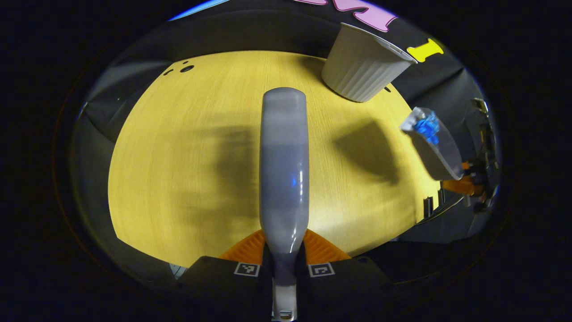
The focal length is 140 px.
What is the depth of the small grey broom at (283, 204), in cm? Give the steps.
Real span ≈ 3.8 cm
Edges: (260, 204), (309, 204)
Span in pixels = 309 − 260 = 49 px
Depth = focal length × real span / span in pixels = 140 × 3.8 / 49 = 10.9 cm
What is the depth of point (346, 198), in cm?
22.6
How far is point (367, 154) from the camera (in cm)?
26.8
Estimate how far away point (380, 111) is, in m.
0.334
